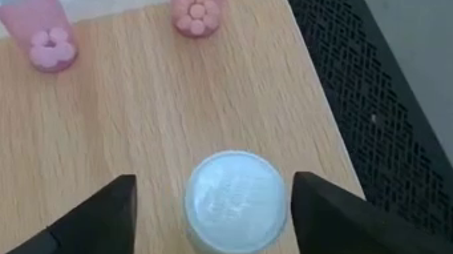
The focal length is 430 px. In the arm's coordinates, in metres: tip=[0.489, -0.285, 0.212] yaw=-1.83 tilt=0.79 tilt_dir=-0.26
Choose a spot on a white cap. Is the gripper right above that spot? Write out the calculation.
White cap: at (237, 201)
Spot straight below the gripper: (217, 191)
Error right in the image ≈ 0.005 m
Error up in the image ≈ -0.002 m
Image right, in the arm's axes = (cos(yaw), sin(yaw)) = (cos(-1.83), sin(-1.83)) = (-0.256, -0.967)
Image up, in the arm's axes = (-sin(yaw), cos(yaw)) = (0.967, -0.256)
Move = error right × image right + error up × image up = 0.005 × (-0.256, -0.967) + (-0.002) × (0.967, -0.256) = (-0.003, -0.004) m
New position = tip + move = (0.489, -0.285) + (-0.003, -0.004) = (0.486, -0.289) m
Length of the move = √((-0.003)² + (-0.004)²) = 0.005 m
Lined up (within 0.02 m)? 0.005 < 0.02, so yes
